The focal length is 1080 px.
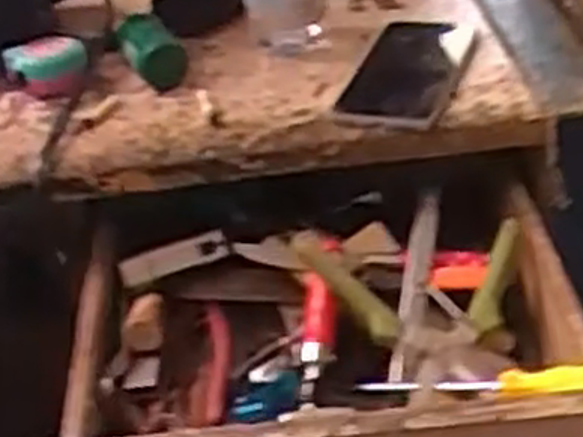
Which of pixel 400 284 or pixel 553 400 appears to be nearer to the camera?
pixel 553 400

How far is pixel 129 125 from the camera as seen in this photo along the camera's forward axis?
77.6 centimetres

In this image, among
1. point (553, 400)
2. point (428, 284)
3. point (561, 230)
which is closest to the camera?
point (553, 400)

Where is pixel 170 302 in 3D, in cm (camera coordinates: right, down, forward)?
(-8.7, 6.0, 78.2)

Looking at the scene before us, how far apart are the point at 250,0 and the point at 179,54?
0.070m

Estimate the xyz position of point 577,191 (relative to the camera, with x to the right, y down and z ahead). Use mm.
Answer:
(205, -20, 784)

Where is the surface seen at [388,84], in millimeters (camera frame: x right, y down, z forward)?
(69, -95, 768)

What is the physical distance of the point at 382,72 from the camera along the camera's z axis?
79.4 cm

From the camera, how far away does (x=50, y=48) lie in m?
0.813

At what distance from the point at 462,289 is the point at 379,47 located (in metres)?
0.234

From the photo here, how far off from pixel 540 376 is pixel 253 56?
350 millimetres

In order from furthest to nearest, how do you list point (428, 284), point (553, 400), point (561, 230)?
point (561, 230) > point (428, 284) > point (553, 400)

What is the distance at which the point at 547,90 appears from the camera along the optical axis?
77.6 centimetres

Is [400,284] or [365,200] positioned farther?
[365,200]

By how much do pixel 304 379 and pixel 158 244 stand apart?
5.96 inches

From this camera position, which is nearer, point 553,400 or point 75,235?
point 553,400

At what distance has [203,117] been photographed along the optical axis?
76.8 cm

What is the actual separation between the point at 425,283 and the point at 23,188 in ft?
0.915

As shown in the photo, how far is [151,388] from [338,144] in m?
0.203

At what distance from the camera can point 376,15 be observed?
0.907 m

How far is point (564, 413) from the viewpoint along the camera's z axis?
570 mm

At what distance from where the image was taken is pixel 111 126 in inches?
30.49

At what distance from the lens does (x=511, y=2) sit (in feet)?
2.896
